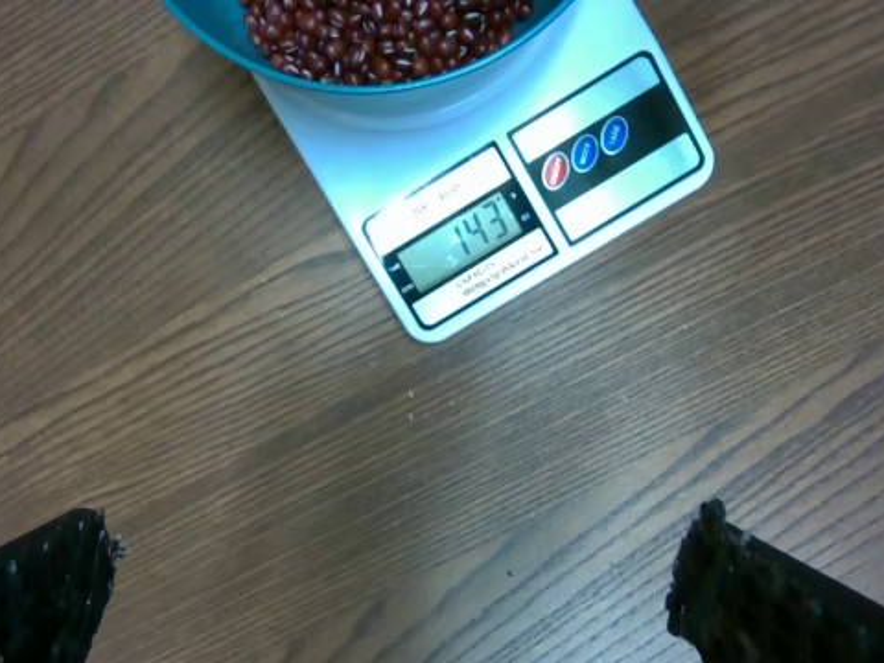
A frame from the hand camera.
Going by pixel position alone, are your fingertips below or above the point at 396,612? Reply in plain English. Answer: The fingertips appear above the point at 396,612 in the camera image.
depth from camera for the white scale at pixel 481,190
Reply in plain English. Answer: Roughly 25.6 centimetres from the viewpoint.
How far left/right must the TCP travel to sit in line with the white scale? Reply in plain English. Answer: Probably 3.3 centimetres to the right.
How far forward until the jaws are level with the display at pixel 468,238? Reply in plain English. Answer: That'd be 18.0 centimetres.
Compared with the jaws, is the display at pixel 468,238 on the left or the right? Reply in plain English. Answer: Should be right.
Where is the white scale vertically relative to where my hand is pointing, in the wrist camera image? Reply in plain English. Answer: About 1.4 centimetres up.
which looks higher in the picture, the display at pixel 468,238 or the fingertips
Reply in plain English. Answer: In the picture, the display at pixel 468,238 appears higher than the fingertips.
